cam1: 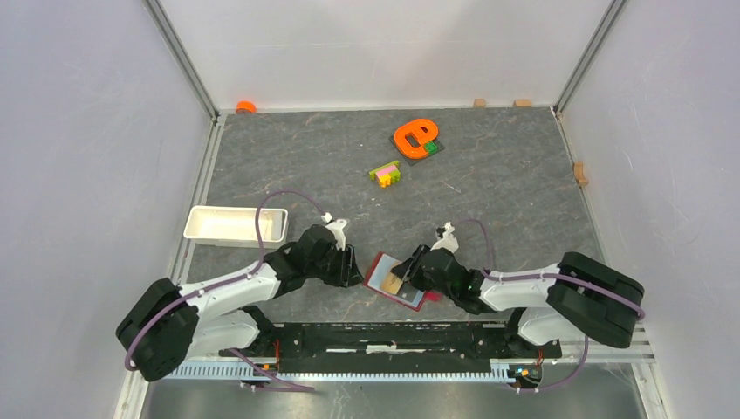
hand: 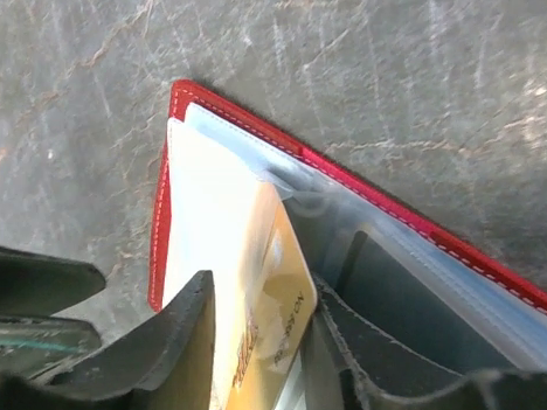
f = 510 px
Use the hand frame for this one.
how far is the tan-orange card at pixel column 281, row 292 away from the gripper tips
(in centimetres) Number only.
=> 2
